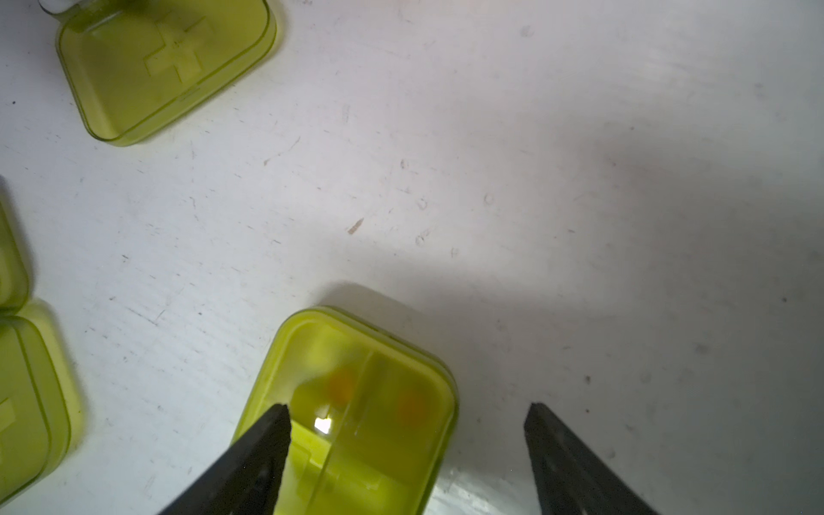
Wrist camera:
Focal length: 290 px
* **the closed lime-green pillbox @ <357, 415> depth estimate:** 98 millimeters
* **the closed lime-green pillbox @ <357, 415> lateral position vs fingertips:** left 18 millimeters
